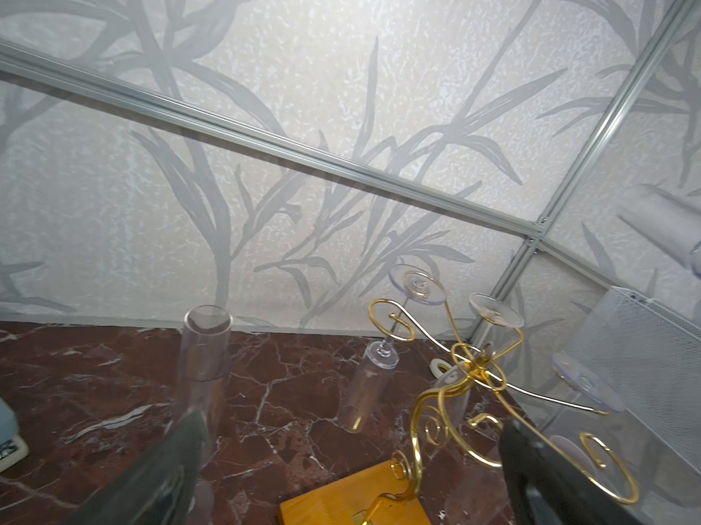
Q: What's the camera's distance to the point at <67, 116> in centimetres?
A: 43.5
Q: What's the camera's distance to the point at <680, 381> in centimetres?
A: 58.9
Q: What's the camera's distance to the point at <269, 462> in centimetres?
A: 46.9
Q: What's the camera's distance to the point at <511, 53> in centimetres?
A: 61.4
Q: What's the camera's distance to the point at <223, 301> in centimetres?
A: 67.2
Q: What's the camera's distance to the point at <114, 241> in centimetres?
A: 53.8
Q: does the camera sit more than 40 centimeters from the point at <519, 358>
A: yes
